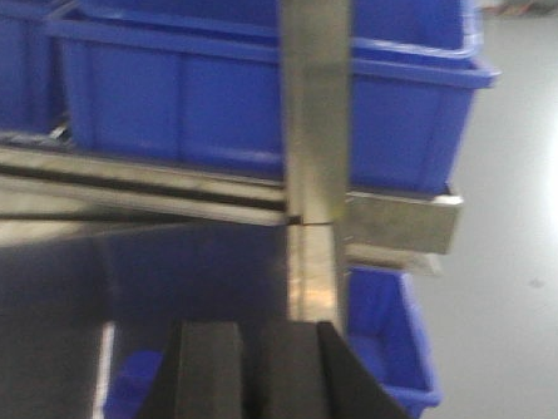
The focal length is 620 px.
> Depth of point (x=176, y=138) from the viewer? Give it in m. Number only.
0.690
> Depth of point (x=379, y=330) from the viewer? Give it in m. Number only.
1.256
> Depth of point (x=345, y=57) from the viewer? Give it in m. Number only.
0.557
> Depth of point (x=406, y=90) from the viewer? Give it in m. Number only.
0.643
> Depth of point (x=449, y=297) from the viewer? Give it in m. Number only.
1.650
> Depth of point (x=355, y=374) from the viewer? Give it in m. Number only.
0.102
